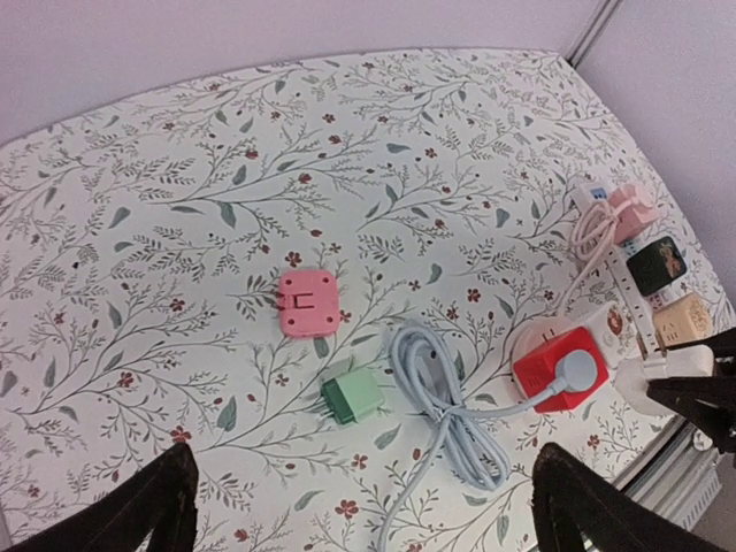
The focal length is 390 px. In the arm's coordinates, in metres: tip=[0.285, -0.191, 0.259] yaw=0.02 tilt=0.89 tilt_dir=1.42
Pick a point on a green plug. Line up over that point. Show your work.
Green plug: at (353, 396)
Where the gripper would land: (307, 450)
Gap right in the image ≈ 0.038 m
Gap up in the image ≈ 0.048 m
Image right, in the arm's axes = (cos(yaw), sin(yaw)) = (cos(0.02), sin(0.02)) = (1.000, 0.020)
Image up, in the arm's axes = (-sin(yaw), cos(yaw)) = (-0.020, 1.000)
Move = gap right * image right + gap up * image up = 0.038 * (1.000, 0.020) + 0.048 * (-0.020, 1.000) = (0.037, 0.049) m
New position = tip + move = (0.285, -0.191) + (0.037, 0.049) = (0.322, -0.142) m
Length of the move = sqrt(0.037^2 + 0.049^2) = 0.061 m
Lined up before the move (within 0.02 m)? 0.061 >= 0.02, so no
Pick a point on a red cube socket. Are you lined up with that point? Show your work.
Red cube socket: at (535, 368)
Where the gripper would land: (307, 450)
Gap right in the image ≈ 0.196 m
Gap up in the image ≈ 0.066 m
Image right, in the arm's axes = (cos(yaw), sin(yaw)) = (cos(0.02), sin(0.02)) = (1.000, 0.020)
Image up, in the arm's axes = (-sin(yaw), cos(yaw)) = (-0.020, 1.000)
Move = gap right * image right + gap up * image up = 0.196 * (1.000, 0.020) + 0.066 * (-0.020, 1.000) = (0.195, 0.070) m
New position = tip + move = (0.285, -0.191) + (0.195, 0.070) = (0.480, -0.121) m
Length of the move = sqrt(0.195^2 + 0.070^2) = 0.207 m
Lined up (within 0.02 m)? 0.207 >= 0.02, so no
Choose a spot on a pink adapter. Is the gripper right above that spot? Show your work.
Pink adapter: at (307, 292)
Where the gripper would land: (307, 450)
Gap right in the image ≈ -0.006 m
Gap up in the image ≈ 0.146 m
Image right, in the arm's axes = (cos(yaw), sin(yaw)) = (cos(0.02), sin(0.02)) = (1.000, 0.020)
Image up, in the arm's axes = (-sin(yaw), cos(yaw)) = (-0.020, 1.000)
Move = gap right * image right + gap up * image up = -0.006 * (1.000, 0.020) + 0.146 * (-0.020, 1.000) = (-0.009, 0.146) m
New position = tip + move = (0.285, -0.191) + (-0.009, 0.146) = (0.276, -0.045) m
Length of the move = sqrt((-0.009)^2 + 0.146^2) = 0.146 m
Lined up (within 0.02 m)? 0.146 >= 0.02, so no
